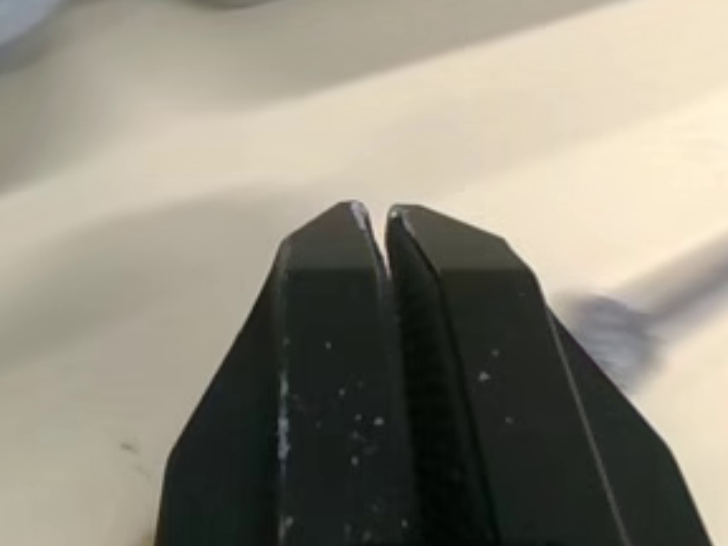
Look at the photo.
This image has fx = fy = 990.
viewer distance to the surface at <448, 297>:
0.075 metres
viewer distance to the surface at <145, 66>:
0.117 metres
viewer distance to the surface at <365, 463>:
0.063 metres
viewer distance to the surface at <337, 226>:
0.089 metres
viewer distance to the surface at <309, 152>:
0.125 metres
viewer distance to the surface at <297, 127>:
0.125 metres
